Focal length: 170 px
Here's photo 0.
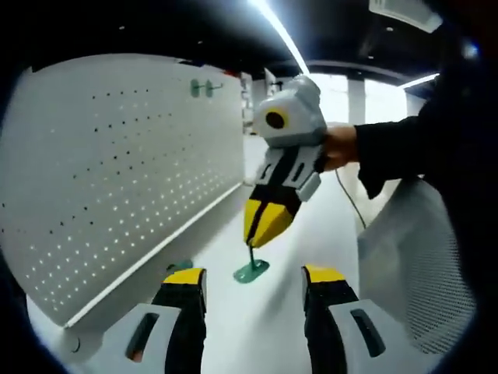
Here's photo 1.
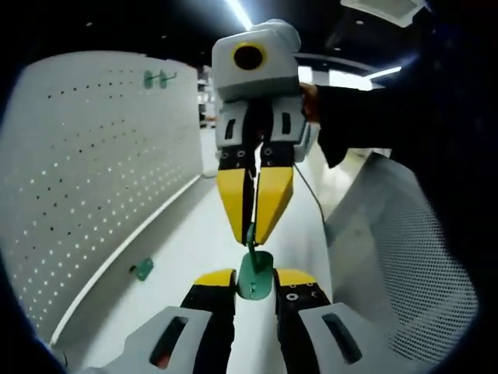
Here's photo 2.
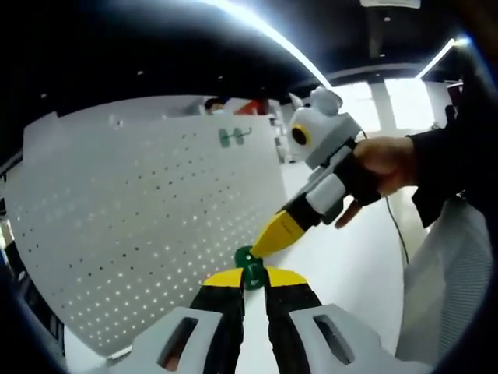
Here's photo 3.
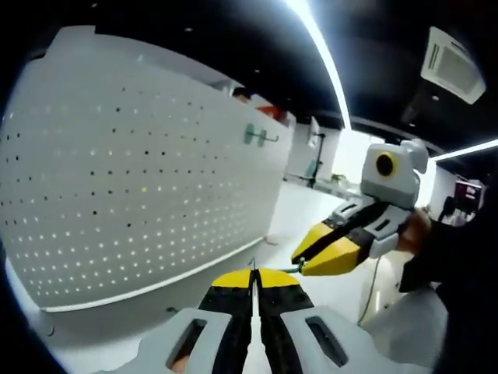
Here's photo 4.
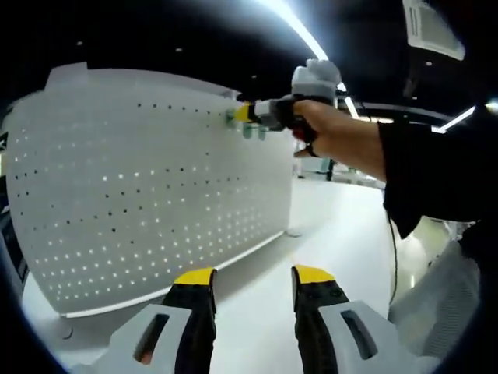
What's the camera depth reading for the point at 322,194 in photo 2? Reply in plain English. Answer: Close to 0.125 m.
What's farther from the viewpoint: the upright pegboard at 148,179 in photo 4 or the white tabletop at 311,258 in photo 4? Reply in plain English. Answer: the white tabletop
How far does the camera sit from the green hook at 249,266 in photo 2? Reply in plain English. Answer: The depth is 0.132 m.
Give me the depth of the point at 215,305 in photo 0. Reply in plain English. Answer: Somewhere near 0.193 m.
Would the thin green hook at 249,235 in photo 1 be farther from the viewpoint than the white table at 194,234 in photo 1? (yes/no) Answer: no
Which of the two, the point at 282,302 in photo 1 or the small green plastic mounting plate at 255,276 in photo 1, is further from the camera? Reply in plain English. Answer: Farther: the small green plastic mounting plate at 255,276 in photo 1
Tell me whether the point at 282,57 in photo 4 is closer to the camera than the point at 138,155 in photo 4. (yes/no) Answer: no
